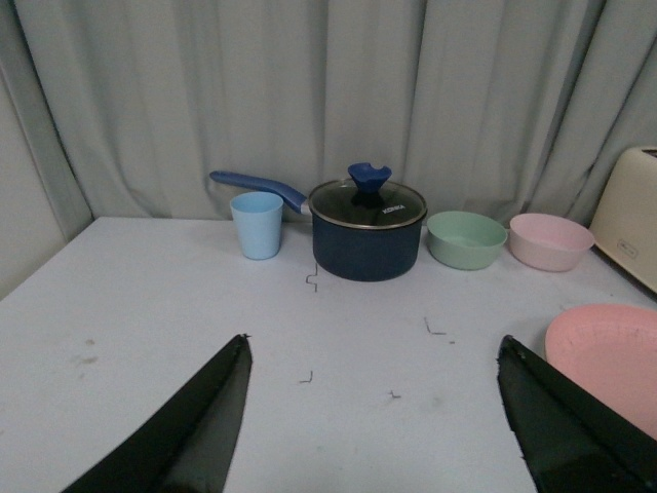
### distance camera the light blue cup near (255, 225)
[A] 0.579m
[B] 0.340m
A

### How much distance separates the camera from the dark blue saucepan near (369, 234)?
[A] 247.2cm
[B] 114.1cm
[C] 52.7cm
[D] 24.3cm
C

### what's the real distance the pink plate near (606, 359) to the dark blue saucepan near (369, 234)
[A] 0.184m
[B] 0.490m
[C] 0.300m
C

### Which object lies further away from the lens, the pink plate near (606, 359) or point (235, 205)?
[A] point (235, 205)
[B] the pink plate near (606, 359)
A

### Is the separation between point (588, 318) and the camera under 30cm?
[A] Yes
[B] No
B

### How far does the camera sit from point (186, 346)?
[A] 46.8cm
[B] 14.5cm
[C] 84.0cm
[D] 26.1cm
A

